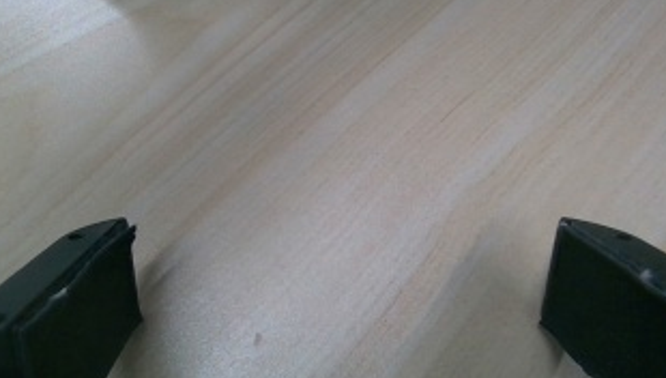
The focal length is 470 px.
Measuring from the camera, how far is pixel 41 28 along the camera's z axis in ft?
0.444

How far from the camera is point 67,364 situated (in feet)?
0.206

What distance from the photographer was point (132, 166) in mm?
114

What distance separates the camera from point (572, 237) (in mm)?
80

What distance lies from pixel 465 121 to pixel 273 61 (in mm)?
56

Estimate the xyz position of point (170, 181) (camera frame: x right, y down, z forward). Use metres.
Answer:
(-0.040, -0.002, 0.113)

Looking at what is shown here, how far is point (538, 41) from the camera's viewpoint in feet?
0.481

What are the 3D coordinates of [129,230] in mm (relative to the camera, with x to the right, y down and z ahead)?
(-38, 8, 84)

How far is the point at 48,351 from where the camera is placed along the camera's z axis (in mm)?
59

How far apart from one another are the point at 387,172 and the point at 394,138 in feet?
0.036

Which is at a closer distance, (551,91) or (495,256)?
(495,256)

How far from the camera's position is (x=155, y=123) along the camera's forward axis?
12.1cm

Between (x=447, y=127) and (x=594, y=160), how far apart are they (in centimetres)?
3.8

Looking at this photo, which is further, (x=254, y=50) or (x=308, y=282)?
(x=254, y=50)

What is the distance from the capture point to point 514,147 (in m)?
0.127

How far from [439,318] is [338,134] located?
0.053 m

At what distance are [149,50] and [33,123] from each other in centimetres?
3.8

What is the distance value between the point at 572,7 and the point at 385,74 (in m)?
0.068

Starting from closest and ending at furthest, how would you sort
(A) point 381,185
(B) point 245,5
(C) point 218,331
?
(C) point 218,331 → (A) point 381,185 → (B) point 245,5

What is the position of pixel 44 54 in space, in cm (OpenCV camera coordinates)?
(-8.4, -3.9, 13.0)

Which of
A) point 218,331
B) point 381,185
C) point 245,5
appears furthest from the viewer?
point 245,5

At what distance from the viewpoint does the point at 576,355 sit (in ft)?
0.268
